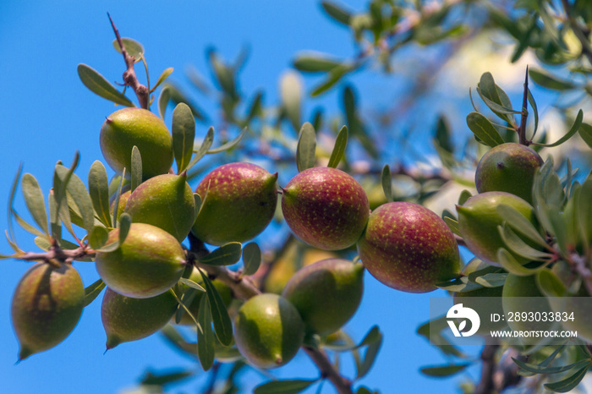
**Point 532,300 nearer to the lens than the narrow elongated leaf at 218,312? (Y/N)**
Y

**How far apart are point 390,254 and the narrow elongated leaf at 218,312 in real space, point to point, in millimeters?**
Looks like 56 mm.

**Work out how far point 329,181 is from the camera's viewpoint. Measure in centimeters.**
22.2 cm or so.

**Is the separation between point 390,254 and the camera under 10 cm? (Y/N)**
N

